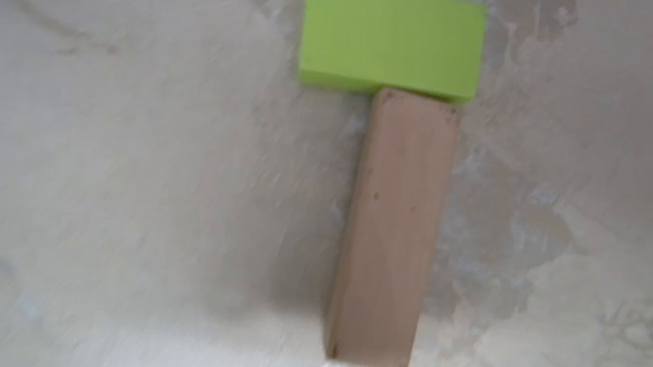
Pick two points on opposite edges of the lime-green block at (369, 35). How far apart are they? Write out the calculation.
True span ≈ 5.9 cm
Edges: (304, 26), (481, 52)
Span in the image = √((481 − 304)² + (52 − 26)²) = 179 px
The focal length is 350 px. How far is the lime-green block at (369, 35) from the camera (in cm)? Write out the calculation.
Depth = focal length × true span / span in the image = 350 × 5.9 / 179 = 11.5 cm
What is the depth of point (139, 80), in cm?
11.9
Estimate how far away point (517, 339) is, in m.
0.142
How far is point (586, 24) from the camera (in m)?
0.136
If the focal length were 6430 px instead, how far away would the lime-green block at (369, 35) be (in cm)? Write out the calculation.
Depth = focal length × true span / span in the image = 6430 × 5.9 / 179 = 211.9 cm
